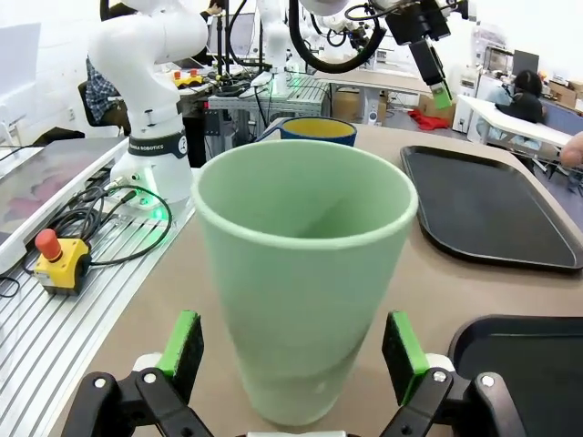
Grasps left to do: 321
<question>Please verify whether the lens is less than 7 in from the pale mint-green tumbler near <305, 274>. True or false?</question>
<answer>True</answer>
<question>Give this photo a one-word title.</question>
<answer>Workbench</answer>
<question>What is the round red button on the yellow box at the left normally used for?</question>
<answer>Stopping a machine in an emergency</answer>
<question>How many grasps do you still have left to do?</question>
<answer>I have 321 grasps left to do.</answer>
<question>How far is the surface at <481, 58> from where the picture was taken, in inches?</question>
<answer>Approximately 152 in</answer>
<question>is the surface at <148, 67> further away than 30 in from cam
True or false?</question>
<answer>False</answer>
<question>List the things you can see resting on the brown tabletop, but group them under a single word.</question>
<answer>Tableware</answer>
